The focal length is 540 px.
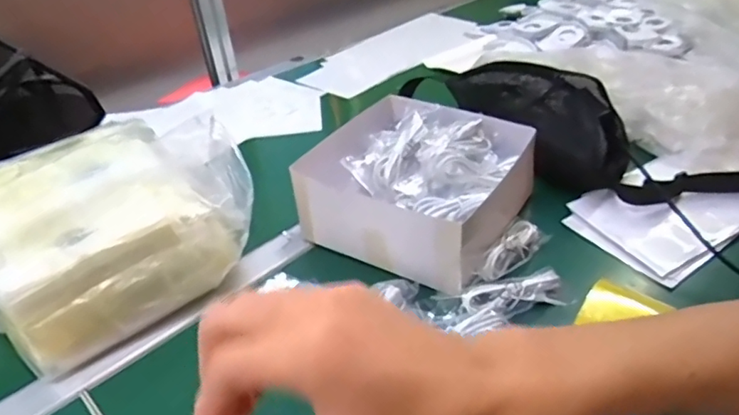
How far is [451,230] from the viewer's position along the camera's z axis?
0.49 meters

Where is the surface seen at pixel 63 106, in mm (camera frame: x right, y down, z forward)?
(-807, -270, 1508)

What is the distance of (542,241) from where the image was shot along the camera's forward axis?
574mm

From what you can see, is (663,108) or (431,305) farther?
(663,108)

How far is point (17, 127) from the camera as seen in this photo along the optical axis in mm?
1432

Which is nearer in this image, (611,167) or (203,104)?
(611,167)

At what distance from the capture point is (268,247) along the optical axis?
628mm

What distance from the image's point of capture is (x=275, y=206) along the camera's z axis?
2.828 ft

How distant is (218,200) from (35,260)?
0.15m

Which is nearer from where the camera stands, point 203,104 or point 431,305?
point 431,305

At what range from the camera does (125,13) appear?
6.132 ft

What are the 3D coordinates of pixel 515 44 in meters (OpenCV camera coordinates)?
(0.253, -0.282, 0.904)

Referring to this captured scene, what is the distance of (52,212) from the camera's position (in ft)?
1.65

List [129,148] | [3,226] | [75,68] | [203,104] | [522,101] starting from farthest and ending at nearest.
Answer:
1. [75,68]
2. [203,104]
3. [522,101]
4. [129,148]
5. [3,226]

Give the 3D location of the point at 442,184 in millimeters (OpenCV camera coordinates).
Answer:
(80, -25, 576)

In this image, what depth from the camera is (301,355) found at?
209 millimetres

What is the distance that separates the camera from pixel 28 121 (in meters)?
1.45

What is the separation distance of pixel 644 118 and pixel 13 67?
1265 mm

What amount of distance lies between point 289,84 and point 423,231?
562mm

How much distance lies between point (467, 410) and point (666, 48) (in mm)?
821

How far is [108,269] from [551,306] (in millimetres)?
392

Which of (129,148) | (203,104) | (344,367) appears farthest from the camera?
(203,104)

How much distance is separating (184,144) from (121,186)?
0.233 feet
